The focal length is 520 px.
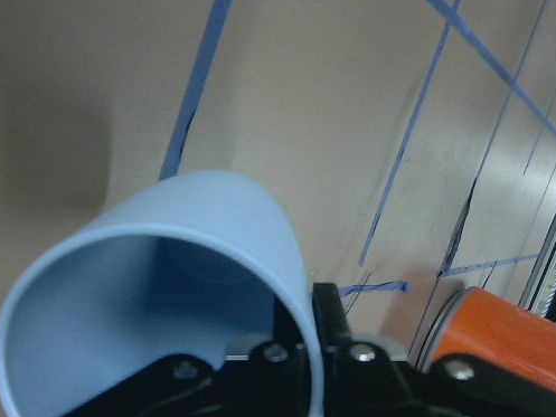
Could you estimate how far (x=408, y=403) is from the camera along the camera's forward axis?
0.300 feet

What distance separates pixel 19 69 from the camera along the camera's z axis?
17.5 cm

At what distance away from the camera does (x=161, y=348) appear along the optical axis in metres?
0.19

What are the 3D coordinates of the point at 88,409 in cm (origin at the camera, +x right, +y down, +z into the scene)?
(-3.4, 3.6, 9.6)

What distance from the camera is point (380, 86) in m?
0.37

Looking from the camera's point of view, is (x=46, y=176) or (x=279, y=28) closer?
(x=46, y=176)

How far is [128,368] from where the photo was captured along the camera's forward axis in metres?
0.17

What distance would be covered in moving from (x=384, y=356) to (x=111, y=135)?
14.9 cm

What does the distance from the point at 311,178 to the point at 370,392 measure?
24.8 cm

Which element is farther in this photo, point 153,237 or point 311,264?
point 311,264

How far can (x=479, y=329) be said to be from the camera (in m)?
0.67

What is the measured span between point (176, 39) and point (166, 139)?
0.04m

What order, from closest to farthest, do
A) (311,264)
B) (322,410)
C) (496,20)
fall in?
1. (322,410)
2. (311,264)
3. (496,20)

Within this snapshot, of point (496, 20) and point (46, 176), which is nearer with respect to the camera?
point (46, 176)

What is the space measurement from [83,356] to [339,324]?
0.268 feet

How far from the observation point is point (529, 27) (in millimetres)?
571

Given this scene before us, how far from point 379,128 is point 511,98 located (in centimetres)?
31.2

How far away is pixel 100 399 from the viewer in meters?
0.10

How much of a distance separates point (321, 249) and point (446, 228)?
0.876 ft

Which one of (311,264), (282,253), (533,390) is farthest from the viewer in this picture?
(311,264)

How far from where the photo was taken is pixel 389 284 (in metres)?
0.53

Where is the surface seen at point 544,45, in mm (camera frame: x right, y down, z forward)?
(329, -202, 642)

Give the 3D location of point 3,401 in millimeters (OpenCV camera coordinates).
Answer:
(-67, 47, 129)
